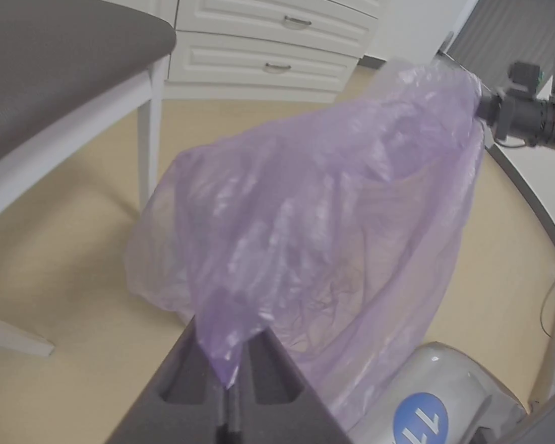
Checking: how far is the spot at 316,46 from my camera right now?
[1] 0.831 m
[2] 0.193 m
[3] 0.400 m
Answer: [1]
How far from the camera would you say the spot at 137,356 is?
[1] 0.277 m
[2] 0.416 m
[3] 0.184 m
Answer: [2]
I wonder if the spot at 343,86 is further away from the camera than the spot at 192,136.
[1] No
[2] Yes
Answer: [2]
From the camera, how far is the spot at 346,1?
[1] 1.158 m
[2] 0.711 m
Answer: [2]
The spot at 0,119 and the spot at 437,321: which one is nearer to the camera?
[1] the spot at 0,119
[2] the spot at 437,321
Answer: [1]
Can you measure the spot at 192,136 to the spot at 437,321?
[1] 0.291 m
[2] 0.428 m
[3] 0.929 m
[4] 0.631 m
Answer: [3]
